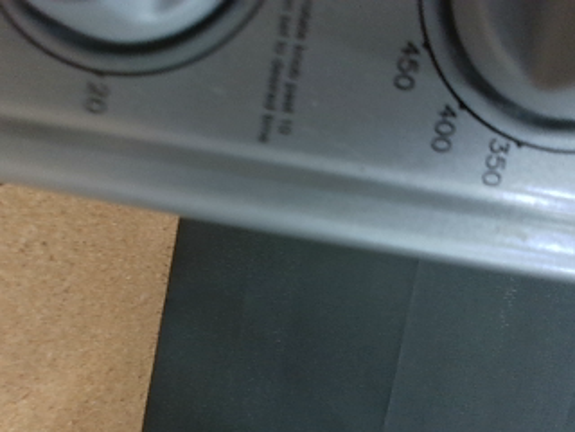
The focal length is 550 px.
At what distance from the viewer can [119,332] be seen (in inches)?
14.91

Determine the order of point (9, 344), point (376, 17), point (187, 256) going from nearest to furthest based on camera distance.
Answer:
1. point (376, 17)
2. point (9, 344)
3. point (187, 256)

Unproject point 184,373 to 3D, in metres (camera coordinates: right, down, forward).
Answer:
(-0.092, 0.131, 0.455)

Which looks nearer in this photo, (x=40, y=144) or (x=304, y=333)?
(x=40, y=144)

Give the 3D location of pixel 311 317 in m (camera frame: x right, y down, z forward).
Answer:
(0.012, 0.081, 0.429)

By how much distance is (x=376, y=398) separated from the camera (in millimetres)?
422

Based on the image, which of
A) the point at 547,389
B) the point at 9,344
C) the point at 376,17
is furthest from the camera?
the point at 547,389

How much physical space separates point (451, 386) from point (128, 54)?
1.284ft

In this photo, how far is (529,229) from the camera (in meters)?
0.076

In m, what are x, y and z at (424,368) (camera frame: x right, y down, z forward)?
(0.096, 0.115, 0.413)

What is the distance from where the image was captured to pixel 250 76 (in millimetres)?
75

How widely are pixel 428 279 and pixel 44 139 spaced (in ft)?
1.198

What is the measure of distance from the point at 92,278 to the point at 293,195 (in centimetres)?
28.0

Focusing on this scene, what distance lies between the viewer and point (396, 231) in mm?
76

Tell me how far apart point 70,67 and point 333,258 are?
0.359m

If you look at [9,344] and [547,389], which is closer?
[9,344]

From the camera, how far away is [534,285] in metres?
0.397

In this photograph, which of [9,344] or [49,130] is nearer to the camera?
[49,130]

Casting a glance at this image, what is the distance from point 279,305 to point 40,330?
193mm

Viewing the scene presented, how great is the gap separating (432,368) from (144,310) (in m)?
0.219

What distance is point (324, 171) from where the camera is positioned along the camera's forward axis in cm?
7.5

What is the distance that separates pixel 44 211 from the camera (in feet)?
0.867

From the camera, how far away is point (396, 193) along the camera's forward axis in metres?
0.075
